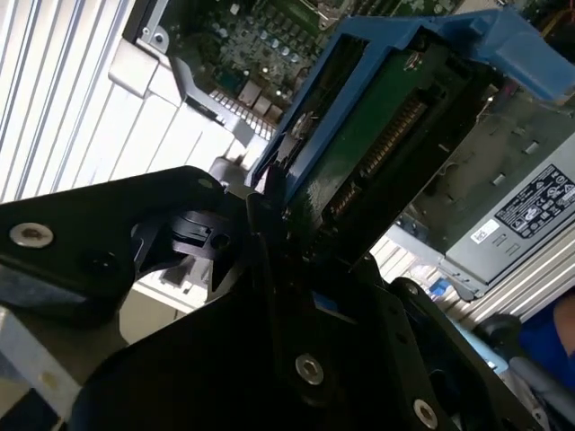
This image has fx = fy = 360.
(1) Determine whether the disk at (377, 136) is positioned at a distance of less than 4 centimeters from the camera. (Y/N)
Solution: N
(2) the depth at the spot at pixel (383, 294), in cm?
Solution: The spot at pixel (383, 294) sits about 10.2 centimeters away.
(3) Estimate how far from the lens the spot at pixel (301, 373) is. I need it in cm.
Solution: I'd say 6.5 centimeters.
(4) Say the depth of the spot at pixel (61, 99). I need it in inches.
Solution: The spot at pixel (61, 99) sits about 17.7 inches away.
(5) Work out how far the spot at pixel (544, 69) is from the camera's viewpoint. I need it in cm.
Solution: The depth is 8.0 centimeters.
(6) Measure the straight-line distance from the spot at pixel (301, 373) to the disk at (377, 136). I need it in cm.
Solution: Approximately 6.8 centimeters.
